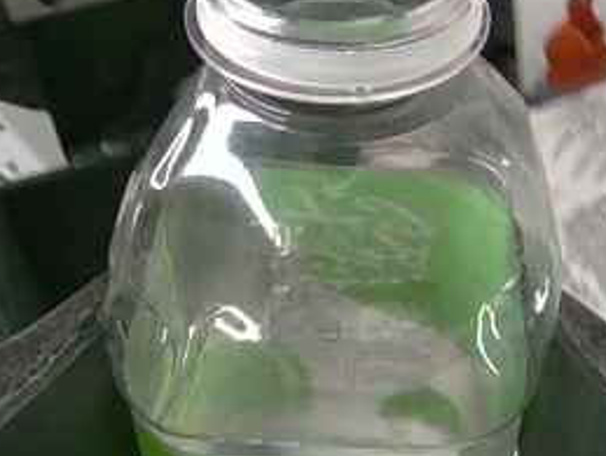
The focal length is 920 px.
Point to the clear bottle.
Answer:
[338, 195]

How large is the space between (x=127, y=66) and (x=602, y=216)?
564 millimetres

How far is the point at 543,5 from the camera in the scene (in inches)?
32.95

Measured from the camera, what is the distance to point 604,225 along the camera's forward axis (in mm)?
701

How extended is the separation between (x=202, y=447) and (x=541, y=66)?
827 millimetres

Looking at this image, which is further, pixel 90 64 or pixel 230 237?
pixel 90 64

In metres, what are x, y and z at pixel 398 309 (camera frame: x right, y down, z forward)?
(0.011, 0.009, 0.109)

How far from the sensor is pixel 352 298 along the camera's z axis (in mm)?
108

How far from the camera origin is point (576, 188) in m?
0.741

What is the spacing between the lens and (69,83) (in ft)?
0.703

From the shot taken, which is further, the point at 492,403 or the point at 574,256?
the point at 574,256

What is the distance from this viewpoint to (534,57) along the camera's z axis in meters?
0.873

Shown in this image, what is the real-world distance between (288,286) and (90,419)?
0.089ft

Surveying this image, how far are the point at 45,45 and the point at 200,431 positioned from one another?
0.124 meters

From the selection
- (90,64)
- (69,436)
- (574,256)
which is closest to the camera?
(69,436)

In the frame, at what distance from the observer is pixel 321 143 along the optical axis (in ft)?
0.349

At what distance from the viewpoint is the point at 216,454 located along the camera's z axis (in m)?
0.114

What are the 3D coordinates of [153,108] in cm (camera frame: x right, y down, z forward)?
(-3.6, -2.9, 22.2)
